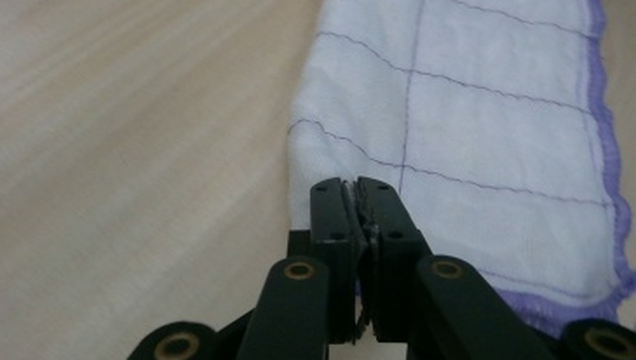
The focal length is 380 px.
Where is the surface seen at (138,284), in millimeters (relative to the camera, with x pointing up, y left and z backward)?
(-32, 55, -115)

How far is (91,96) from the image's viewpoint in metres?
0.138

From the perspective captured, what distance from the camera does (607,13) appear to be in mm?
206

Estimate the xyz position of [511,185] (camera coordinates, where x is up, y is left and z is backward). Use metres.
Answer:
(-0.002, -0.077, -0.150)

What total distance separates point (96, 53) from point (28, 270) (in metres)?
0.083

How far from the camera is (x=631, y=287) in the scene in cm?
14.2

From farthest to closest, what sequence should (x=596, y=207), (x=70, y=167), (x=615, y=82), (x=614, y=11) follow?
1. (x=614, y=11)
2. (x=615, y=82)
3. (x=596, y=207)
4. (x=70, y=167)

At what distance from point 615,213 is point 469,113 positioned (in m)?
0.072

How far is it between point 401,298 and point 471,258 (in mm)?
69

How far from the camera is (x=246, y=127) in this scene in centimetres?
14.2

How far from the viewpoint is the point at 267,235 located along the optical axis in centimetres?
12.7

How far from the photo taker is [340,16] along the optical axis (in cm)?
16.6

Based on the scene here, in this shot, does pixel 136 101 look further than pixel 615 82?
No

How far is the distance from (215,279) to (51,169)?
66 mm

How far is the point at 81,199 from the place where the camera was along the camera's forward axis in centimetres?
12.2

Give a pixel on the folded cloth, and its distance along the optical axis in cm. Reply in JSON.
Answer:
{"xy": [474, 115], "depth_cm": 16.1}

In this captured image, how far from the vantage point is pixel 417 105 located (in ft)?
0.519
